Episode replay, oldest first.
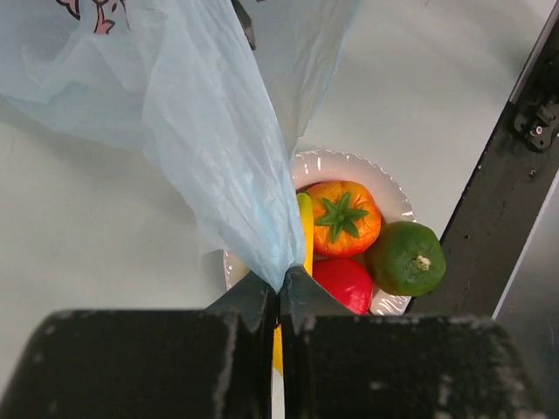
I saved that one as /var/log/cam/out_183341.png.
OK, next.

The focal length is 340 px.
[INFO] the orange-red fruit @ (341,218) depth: 30.3 centimeters
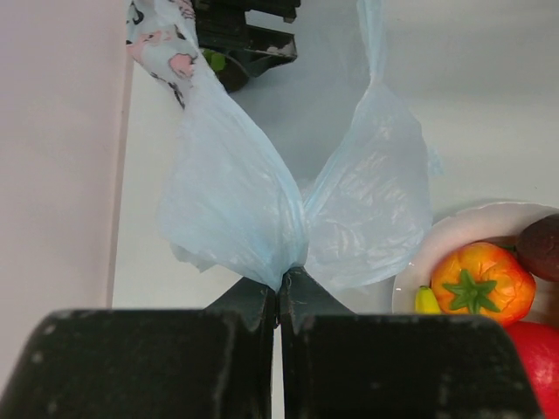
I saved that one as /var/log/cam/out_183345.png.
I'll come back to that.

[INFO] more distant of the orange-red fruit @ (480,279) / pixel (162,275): Pixel (162,275)
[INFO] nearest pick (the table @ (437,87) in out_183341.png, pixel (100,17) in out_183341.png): Pixel (100,17) in out_183341.png
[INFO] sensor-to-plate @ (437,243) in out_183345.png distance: 33.4 centimeters
